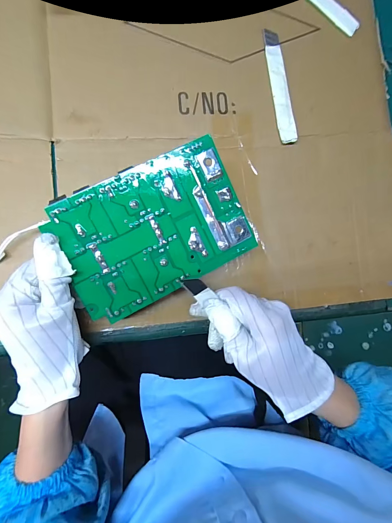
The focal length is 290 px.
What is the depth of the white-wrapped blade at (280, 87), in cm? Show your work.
Edge pixels: (268, 30), (290, 144)
Actual size ≈ 13.5 cm
Apparent size = sqrt((290 - 268)^2 + (144 - 30)^2) = 116 px
Distance = focal length * actual size / apparent size = 290 * 13.5 / 116 = 33.8 cm
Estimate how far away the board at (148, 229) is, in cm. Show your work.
Edge pixels: (72, 287), (243, 209)
Actual size ≈ 16.6 cm
Apparent size = sqrt((243 - 72)^2 + (287 - 209)^2) = 188 px
Distance = focal length * actual size / apparent size = 290 * 16.6 / 188 = 25.6 cm
